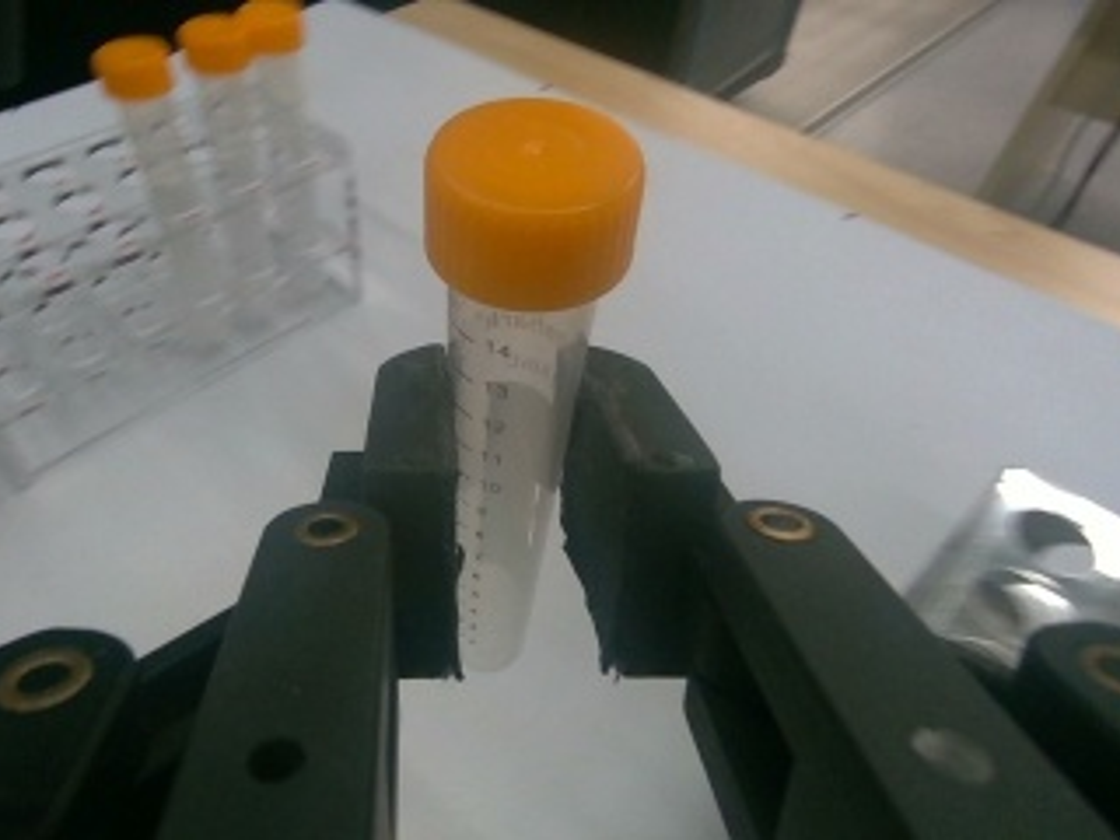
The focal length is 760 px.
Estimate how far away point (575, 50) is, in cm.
55.9
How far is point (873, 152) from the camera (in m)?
1.81
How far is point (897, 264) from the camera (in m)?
0.36
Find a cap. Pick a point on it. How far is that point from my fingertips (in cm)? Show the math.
Where the fingertips would meet: at (514, 464), depth ≈ 11.2 cm
Cap: at (211, 36), depth ≈ 23.0 cm
Forward = object depth - fingertip depth = 23.0 - 11.2 = 11.8 cm
Right of the fingertips ≈ -8.3 cm
Down from the fingertips ≈ -12.3 cm
Distance = sqrt(forward^2 + right^2 + down^2) = sqrt(11.8^2 + (-8.3)^2 + (-12.3)^2) = 19.0 cm
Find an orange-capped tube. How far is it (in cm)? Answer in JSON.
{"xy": [533, 166], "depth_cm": 6.5}
